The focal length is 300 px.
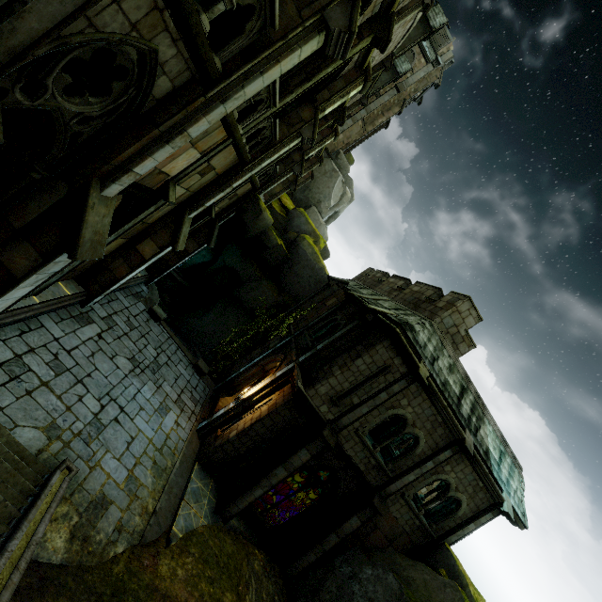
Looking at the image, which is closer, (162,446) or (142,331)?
(162,446)

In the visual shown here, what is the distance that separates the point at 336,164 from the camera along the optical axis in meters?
32.0

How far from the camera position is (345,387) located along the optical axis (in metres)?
11.8

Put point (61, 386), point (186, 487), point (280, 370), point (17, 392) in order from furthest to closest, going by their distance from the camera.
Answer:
point (280, 370) → point (186, 487) → point (61, 386) → point (17, 392)

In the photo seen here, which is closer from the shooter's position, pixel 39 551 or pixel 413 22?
pixel 39 551

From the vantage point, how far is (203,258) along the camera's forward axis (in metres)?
24.5

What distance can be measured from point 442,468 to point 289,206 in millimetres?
22235

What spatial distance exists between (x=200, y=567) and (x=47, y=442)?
5.68 m

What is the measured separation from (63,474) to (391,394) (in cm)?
1055

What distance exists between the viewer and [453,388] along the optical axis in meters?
12.7

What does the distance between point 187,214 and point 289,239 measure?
1348 centimetres

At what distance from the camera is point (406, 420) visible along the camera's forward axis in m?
12.1

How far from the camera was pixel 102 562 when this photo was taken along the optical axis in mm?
7410

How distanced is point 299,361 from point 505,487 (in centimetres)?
1080

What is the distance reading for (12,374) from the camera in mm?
8172

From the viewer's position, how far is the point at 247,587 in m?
10.0

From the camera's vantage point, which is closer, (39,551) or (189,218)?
(39,551)

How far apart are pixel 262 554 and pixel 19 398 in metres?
10.2

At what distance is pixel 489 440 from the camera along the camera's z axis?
44.4ft

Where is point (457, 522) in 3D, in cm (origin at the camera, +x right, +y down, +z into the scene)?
(692, 979, 1330)

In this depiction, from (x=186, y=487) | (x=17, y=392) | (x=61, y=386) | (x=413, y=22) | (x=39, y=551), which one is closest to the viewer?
(x=39, y=551)

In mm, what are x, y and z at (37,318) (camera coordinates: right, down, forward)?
(-8690, 573, 9914)

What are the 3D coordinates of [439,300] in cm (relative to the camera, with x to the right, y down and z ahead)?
(650, -2, 1410)
